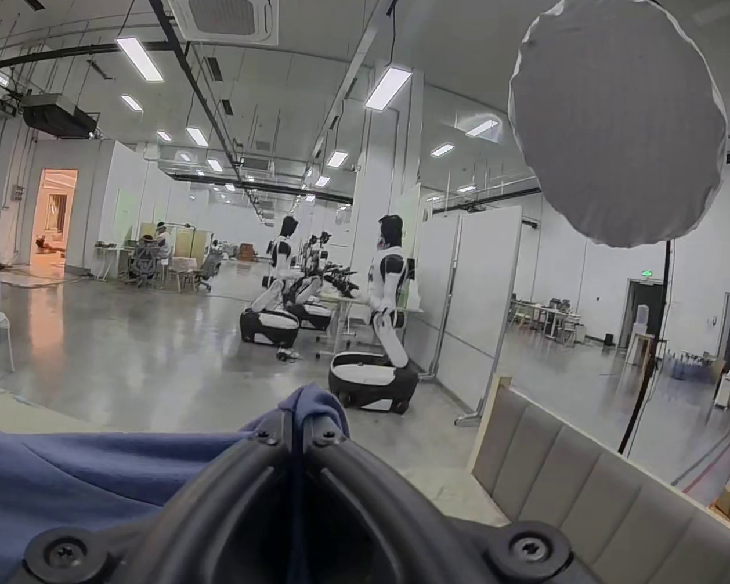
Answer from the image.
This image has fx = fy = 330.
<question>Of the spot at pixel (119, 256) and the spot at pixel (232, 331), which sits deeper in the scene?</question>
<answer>the spot at pixel (119, 256)</answer>
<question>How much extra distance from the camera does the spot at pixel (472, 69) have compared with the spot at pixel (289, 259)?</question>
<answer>approximately 1.72 m</answer>
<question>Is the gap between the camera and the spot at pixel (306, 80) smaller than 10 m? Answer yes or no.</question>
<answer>yes</answer>
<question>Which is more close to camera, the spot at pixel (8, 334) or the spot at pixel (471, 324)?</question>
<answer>the spot at pixel (8, 334)</answer>
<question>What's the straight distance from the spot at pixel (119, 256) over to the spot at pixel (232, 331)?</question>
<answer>approximately 4.25 m</answer>
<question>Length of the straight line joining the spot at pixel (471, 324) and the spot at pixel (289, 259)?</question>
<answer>approximately 2.14 m</answer>
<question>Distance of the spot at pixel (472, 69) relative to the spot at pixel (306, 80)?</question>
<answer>approximately 3.64 m</answer>
